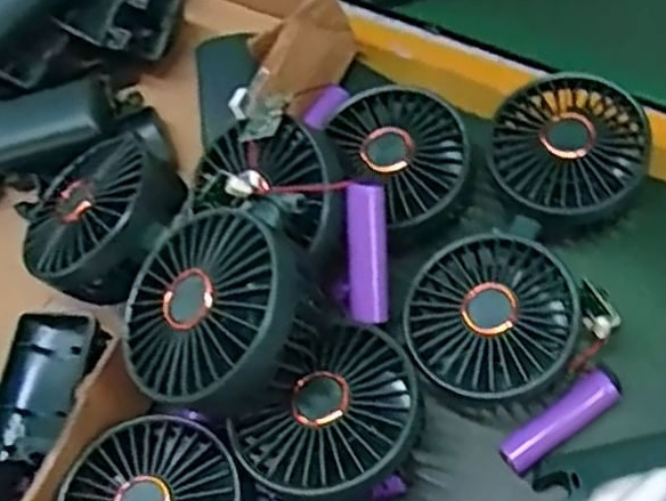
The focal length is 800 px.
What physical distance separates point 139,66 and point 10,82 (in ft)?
0.232

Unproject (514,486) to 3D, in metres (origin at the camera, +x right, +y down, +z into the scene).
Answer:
(0.091, 0.119, 0.387)

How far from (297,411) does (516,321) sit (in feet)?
0.371

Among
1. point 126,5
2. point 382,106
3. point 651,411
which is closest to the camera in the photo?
point 651,411

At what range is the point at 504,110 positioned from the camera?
17.61 inches

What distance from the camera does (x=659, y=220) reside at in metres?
0.432

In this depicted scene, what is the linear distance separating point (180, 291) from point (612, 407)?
217 millimetres

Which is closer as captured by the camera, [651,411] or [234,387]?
[234,387]

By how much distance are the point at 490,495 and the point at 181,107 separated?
312 mm

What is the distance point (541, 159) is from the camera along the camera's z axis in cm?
42.5

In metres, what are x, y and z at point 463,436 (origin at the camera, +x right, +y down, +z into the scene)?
(0.067, 0.096, 0.407)

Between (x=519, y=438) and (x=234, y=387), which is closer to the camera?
(x=234, y=387)

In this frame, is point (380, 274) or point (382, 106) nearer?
point (380, 274)

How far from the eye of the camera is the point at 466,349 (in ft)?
1.270

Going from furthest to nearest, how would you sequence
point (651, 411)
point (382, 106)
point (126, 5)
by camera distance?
point (126, 5) → point (382, 106) → point (651, 411)

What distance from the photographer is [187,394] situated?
0.346 meters

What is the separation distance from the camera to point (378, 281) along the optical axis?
1.297 ft

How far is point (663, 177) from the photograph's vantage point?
43.5cm

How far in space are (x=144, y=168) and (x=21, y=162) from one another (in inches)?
4.54

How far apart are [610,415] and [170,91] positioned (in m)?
0.339

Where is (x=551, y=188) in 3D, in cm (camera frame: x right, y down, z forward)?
(11.5, -3.3, 41.8)

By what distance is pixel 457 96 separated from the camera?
51.4cm

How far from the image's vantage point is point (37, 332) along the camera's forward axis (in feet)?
1.530
